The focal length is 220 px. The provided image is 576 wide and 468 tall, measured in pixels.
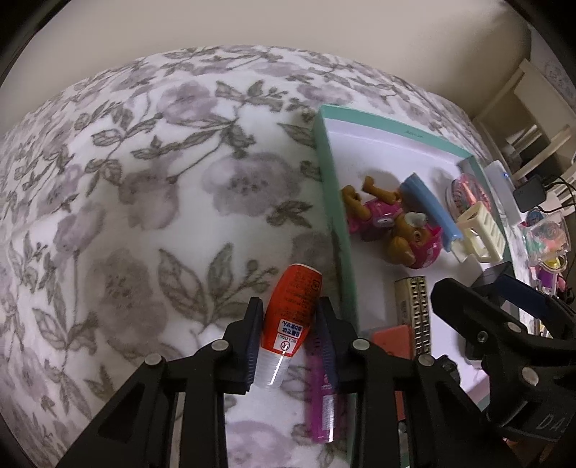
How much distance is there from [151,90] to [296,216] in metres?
0.243

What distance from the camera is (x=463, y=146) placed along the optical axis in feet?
0.845

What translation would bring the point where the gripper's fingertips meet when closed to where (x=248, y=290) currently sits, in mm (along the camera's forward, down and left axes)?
(5, -8, 24)

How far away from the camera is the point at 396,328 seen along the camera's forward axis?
0.120 metres

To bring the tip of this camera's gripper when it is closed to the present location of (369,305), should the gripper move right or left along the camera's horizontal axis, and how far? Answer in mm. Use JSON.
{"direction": "right", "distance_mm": 58}

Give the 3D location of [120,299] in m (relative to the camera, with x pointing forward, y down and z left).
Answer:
(0.117, 0.035, 0.114)

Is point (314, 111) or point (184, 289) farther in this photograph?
point (314, 111)

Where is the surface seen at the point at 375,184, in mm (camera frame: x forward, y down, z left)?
(178, -56, -78)

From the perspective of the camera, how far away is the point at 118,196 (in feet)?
0.453

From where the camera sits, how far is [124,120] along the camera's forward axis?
6.37 inches

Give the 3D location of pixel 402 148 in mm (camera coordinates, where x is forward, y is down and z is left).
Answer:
(204, -111, -129)

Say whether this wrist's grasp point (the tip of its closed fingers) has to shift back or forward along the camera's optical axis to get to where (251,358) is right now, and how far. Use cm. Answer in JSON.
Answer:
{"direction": "back", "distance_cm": 5.2}

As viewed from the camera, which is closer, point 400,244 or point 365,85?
point 400,244

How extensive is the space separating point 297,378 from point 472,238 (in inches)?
7.52

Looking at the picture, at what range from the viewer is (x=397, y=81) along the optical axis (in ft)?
0.927

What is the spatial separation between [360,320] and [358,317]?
0.032 m

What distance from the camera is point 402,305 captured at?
139 mm

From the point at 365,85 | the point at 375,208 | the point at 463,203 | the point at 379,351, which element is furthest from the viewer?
the point at 365,85

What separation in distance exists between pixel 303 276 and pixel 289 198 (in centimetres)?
6.5

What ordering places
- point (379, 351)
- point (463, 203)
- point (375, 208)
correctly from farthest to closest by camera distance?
1. point (463, 203)
2. point (375, 208)
3. point (379, 351)

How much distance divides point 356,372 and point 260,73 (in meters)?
0.301

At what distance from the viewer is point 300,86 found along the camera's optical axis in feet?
0.695

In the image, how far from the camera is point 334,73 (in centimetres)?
24.1

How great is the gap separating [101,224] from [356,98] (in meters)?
0.305

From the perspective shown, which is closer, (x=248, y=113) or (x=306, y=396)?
(x=306, y=396)

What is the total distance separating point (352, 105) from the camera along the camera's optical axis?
0.216 meters

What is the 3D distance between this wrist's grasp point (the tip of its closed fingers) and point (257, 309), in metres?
0.027
